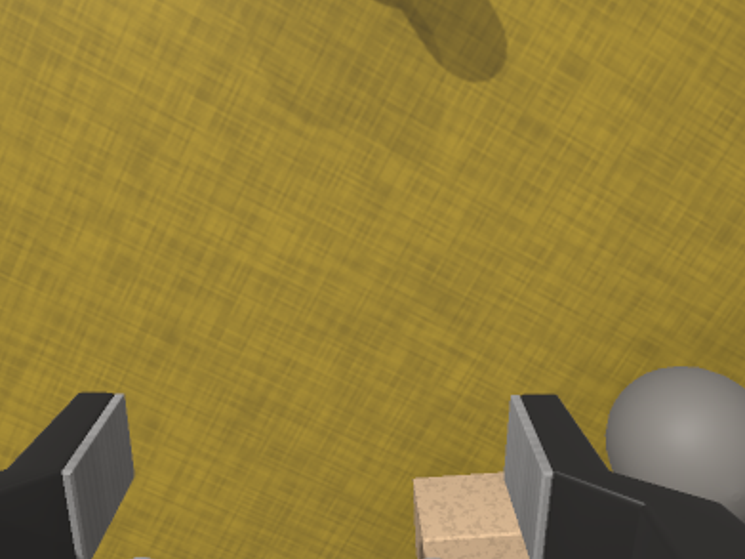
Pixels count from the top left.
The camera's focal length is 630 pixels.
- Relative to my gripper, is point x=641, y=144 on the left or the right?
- Right.
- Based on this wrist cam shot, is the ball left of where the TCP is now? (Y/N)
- N.
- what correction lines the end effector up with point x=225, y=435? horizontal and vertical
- Left 4.6 centimetres, down 7.4 centimetres.
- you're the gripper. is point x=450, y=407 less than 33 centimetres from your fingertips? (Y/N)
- Y.
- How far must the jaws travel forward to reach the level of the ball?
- Roughly 6.3 centimetres.
